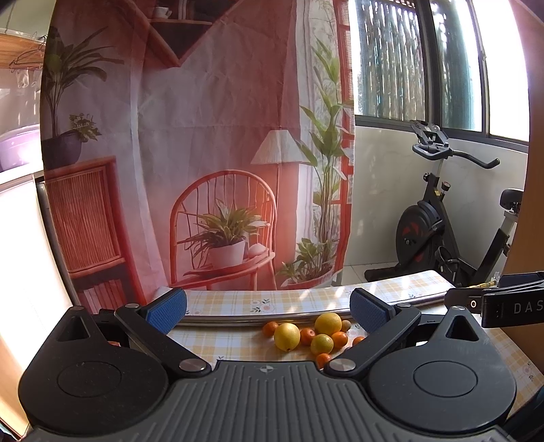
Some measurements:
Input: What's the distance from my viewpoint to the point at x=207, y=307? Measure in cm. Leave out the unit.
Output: 63.9
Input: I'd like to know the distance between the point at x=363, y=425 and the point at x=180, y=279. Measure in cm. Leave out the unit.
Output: 82.4
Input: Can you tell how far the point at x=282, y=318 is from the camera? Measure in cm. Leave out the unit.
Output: 56.1
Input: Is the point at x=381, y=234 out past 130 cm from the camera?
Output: yep
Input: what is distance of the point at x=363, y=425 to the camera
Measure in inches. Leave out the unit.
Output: 1.5
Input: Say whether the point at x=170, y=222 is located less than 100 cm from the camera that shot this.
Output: yep
